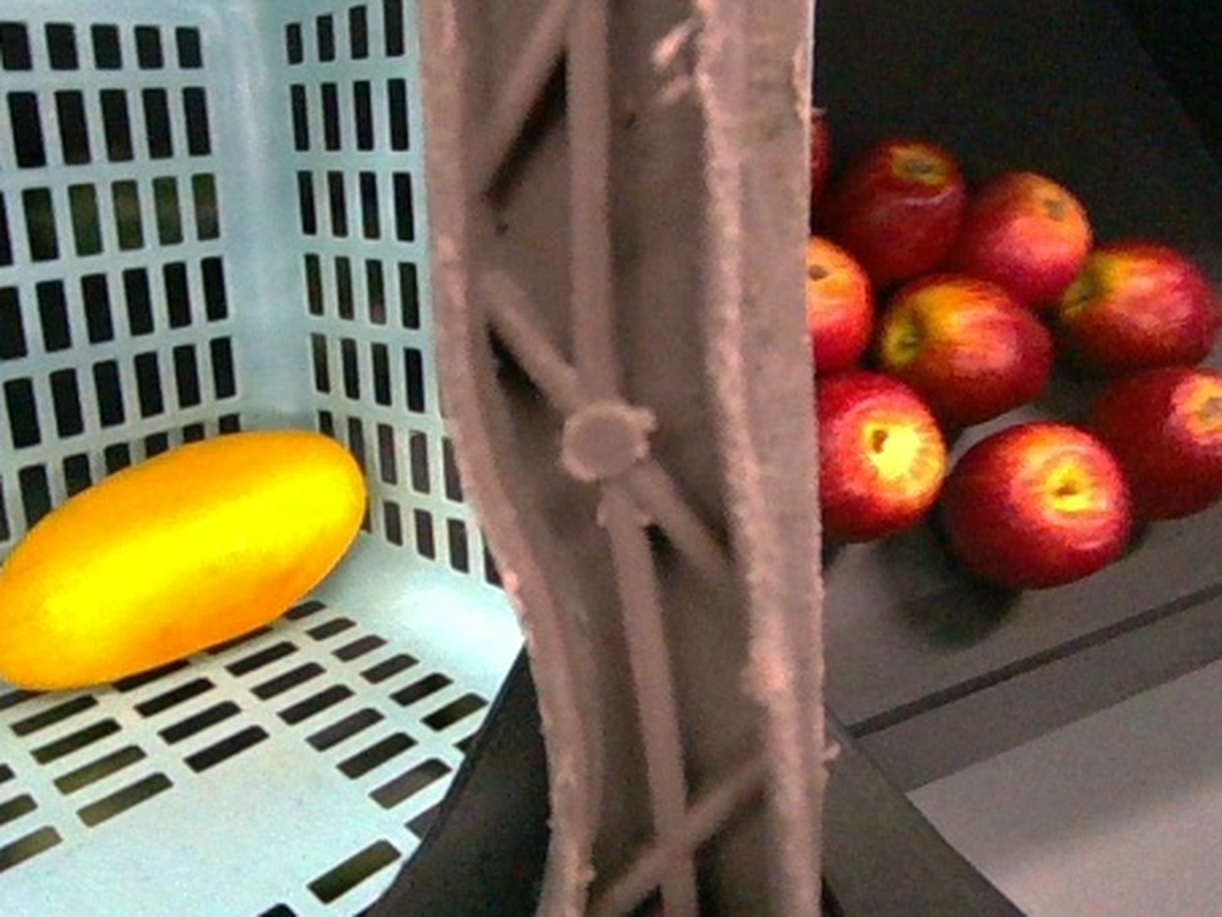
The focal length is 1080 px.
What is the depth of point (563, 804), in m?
0.065
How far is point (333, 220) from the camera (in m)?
0.332
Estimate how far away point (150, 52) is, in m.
0.316
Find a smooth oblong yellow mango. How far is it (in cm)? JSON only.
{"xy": [206, 539], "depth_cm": 30.3}
